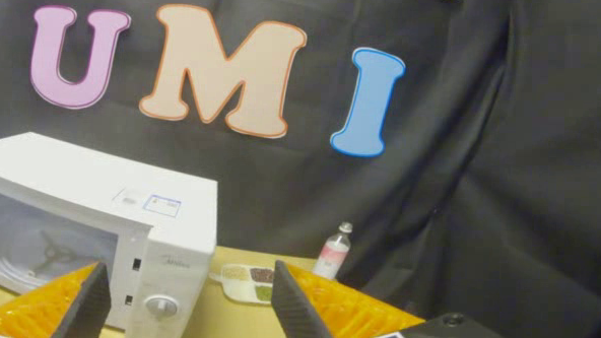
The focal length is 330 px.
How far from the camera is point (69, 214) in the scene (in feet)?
1.116

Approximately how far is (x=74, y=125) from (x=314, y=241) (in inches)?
29.20

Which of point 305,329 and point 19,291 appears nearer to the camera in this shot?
point 305,329

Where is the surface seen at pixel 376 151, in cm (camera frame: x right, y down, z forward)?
(21.0, -4.7, 88.1)

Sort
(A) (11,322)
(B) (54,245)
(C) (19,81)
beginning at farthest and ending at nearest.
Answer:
(C) (19,81) > (B) (54,245) > (A) (11,322)

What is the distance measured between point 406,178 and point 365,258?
295 mm

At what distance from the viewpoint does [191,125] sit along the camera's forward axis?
29.64 inches

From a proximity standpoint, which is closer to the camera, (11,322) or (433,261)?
(11,322)

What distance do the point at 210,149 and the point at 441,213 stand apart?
0.746 meters

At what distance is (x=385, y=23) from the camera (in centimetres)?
79.5

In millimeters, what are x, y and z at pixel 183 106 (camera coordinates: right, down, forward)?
(-278, -171, 736)

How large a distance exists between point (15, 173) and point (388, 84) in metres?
0.856

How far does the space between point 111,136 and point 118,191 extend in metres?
0.368

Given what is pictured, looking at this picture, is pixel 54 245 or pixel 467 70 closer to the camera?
pixel 54 245

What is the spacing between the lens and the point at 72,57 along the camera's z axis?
62.7cm

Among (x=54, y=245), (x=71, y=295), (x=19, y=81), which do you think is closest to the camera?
(x=71, y=295)

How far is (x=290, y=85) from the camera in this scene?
783 mm

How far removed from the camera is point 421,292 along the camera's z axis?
93.4cm

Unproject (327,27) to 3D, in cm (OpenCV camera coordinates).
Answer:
(9.0, -39.6, 76.7)

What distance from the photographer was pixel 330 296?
0.127 m

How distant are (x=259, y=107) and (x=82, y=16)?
0.536 metres

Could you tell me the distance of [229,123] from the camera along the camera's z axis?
774 millimetres

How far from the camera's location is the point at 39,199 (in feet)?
1.058
